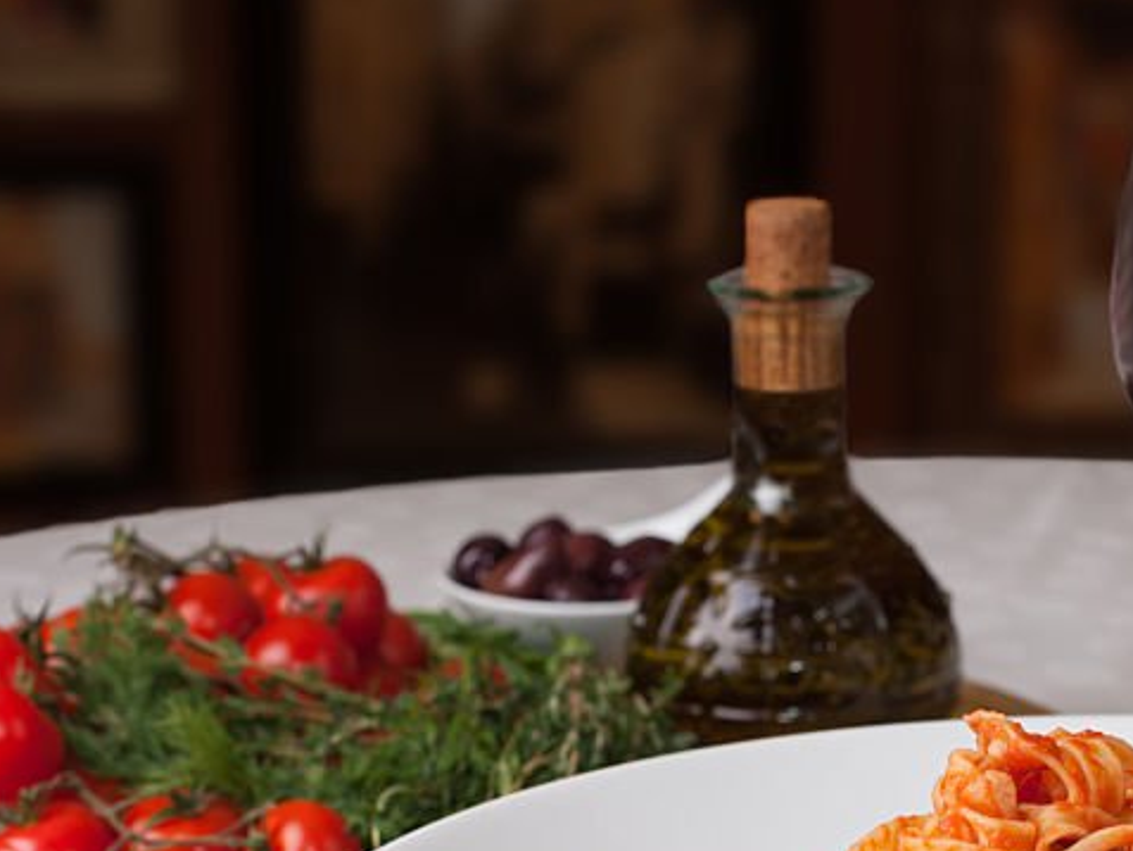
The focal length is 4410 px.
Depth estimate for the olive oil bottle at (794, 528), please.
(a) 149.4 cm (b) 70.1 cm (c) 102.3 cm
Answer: (c)
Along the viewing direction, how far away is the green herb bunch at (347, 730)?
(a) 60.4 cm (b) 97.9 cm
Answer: (b)
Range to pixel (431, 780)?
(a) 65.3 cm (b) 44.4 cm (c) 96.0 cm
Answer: (c)
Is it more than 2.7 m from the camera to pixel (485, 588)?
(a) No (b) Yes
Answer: (a)
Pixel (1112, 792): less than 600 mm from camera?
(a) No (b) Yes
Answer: (a)
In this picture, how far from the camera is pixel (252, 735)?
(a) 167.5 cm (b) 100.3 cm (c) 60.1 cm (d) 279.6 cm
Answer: (b)
